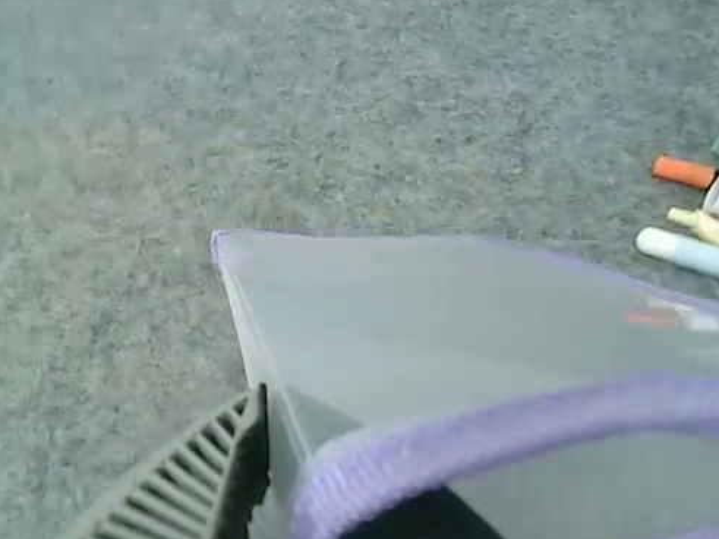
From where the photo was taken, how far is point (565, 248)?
31.1cm

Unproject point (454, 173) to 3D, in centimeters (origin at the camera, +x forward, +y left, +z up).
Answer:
(33.1, -4.7, 4.7)

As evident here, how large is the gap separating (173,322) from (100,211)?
2.86 inches

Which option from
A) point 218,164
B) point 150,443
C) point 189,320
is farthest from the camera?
point 218,164

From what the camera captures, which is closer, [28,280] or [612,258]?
[28,280]

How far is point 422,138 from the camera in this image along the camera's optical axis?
0.342m

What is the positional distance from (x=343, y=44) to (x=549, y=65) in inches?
4.48

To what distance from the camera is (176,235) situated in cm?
30.4

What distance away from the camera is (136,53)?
36.9 cm

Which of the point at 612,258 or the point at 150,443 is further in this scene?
the point at 612,258

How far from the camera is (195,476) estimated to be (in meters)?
0.101

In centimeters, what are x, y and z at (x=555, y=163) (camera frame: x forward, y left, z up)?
(33.7, -9.7, 5.2)

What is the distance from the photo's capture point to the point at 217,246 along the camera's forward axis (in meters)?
0.301

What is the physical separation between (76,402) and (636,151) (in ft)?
0.945

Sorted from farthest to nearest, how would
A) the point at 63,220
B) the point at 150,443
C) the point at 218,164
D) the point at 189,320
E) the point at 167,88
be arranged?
the point at 167,88, the point at 218,164, the point at 63,220, the point at 189,320, the point at 150,443

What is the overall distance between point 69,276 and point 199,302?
0.199ft

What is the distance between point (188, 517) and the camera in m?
0.091

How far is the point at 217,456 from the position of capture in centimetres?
10.6

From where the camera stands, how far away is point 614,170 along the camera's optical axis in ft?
1.105

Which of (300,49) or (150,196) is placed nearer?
(150,196)

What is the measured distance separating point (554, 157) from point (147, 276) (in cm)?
20.6

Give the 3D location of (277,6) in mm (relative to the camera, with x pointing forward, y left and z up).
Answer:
(395, 48, 154)

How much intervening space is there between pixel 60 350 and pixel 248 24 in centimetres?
21.8
